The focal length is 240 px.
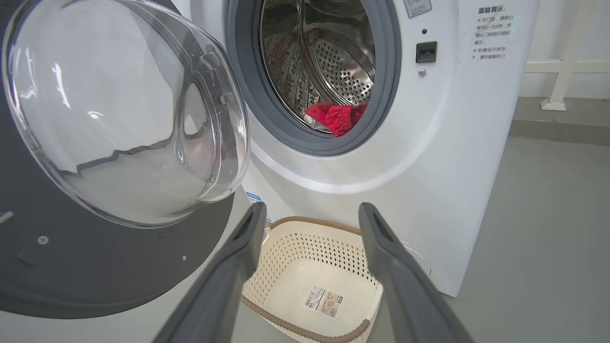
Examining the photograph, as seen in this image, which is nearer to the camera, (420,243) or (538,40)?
(420,243)

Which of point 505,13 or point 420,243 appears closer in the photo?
point 505,13

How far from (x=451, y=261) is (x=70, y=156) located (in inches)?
20.34

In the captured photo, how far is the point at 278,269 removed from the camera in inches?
22.67

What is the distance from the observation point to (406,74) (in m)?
0.289

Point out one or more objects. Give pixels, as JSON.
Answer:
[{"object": "basket", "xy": [286, 323]}]

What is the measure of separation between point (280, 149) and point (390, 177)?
9.96 inches

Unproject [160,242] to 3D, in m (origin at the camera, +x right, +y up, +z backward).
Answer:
(-0.178, -0.086, -0.287)

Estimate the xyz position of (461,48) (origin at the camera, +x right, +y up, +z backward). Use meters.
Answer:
(0.159, 0.126, -0.228)

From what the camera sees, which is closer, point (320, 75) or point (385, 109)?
point (385, 109)

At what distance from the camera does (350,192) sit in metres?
0.445

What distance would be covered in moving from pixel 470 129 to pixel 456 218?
0.466 feet

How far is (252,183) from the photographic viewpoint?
2.149 ft

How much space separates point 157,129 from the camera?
244 millimetres

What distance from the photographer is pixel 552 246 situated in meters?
0.488

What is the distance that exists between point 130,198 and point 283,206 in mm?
413

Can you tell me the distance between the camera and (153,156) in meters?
0.243

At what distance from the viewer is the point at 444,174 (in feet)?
1.022
